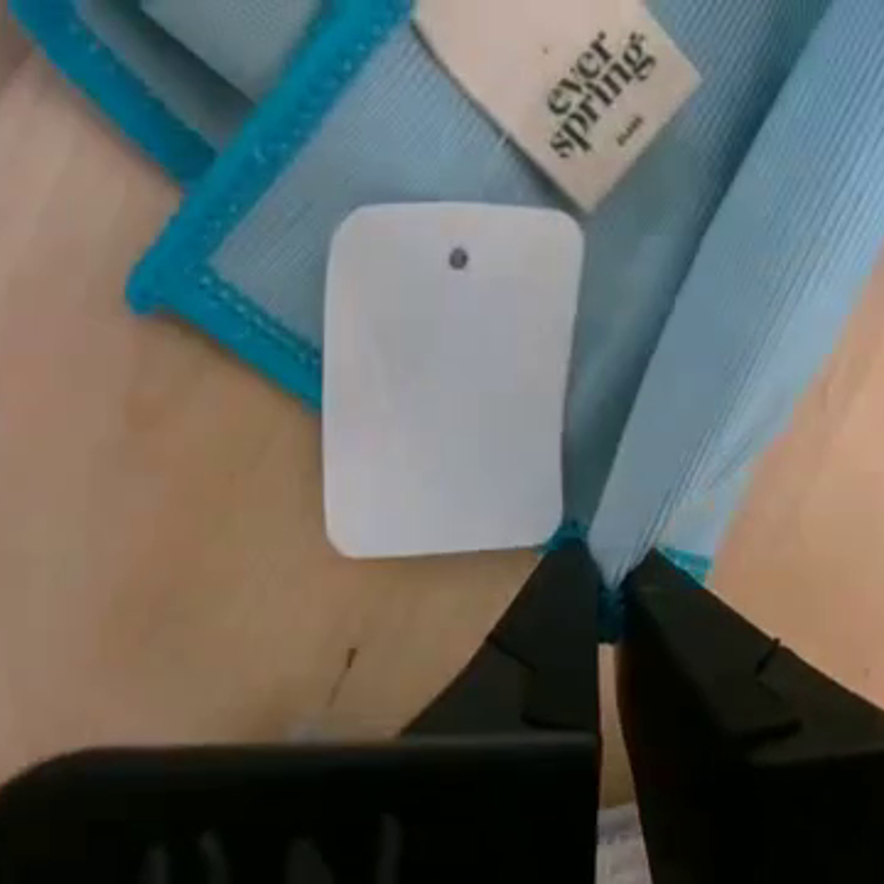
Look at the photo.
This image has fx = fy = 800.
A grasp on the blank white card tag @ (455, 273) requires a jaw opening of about 3.7 cm.
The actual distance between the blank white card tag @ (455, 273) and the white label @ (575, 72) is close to 3.6 cm.
